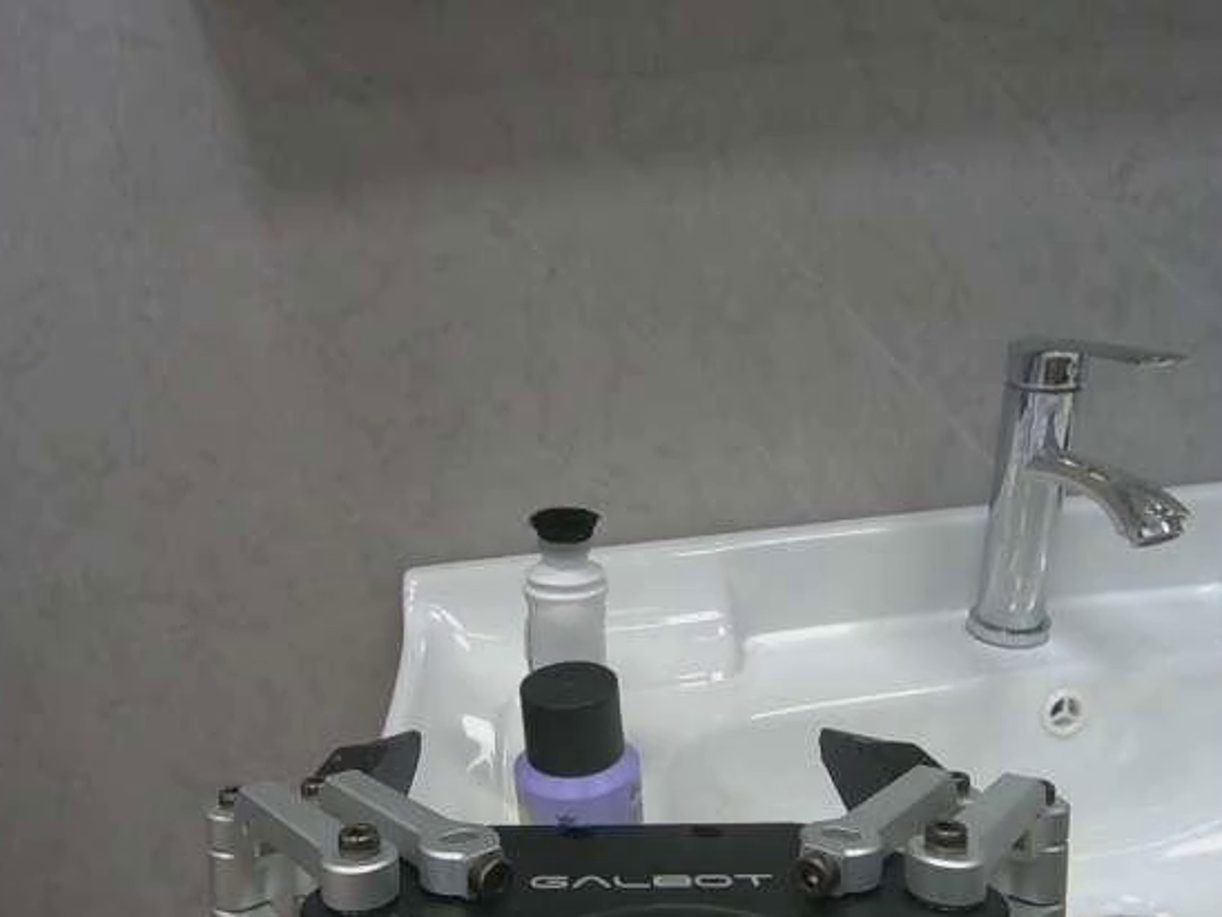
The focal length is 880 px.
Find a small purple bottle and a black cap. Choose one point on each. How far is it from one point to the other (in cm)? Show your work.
Small purple bottle: pixel (576, 770), depth ≈ 29.5 cm
Black cap: pixel (569, 697), depth ≈ 29.9 cm
Gap across the image ≈ 2.4 cm
Depth gap = 29.9 - 29.5 = 0.4 cm
Distance = sqrt(gap across the image^2 + depth gap^2) = sqrt(2.4^2 + 0.4^2) = 2.4 cm
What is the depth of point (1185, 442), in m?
0.630
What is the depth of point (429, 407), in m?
0.569
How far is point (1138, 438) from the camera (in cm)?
62.5
